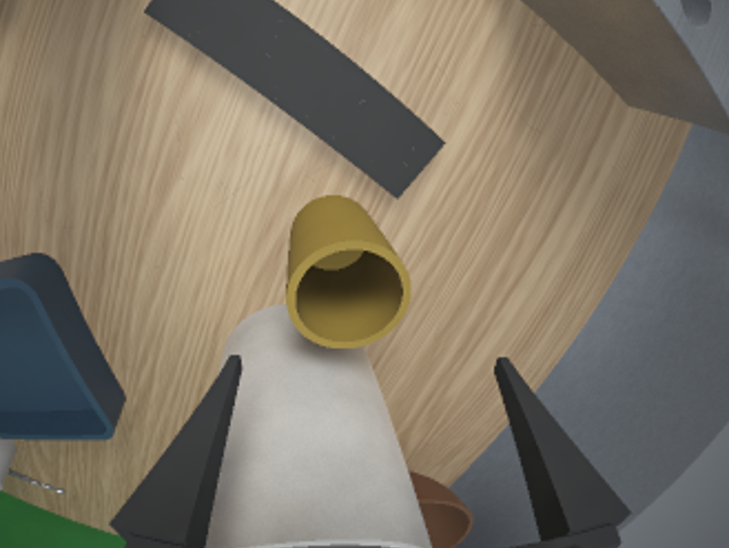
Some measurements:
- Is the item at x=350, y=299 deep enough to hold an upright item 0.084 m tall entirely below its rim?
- No.
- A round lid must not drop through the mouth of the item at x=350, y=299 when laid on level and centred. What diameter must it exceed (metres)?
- Approximately 0.038 m.
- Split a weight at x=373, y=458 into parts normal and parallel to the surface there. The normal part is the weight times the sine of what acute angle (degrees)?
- Approximately 1°.
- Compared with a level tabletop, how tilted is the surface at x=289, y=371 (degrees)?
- Approximately 88°.
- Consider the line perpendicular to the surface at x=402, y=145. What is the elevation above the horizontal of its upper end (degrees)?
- Approximately 90°.
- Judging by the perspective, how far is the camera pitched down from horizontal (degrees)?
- Approximately 59°.
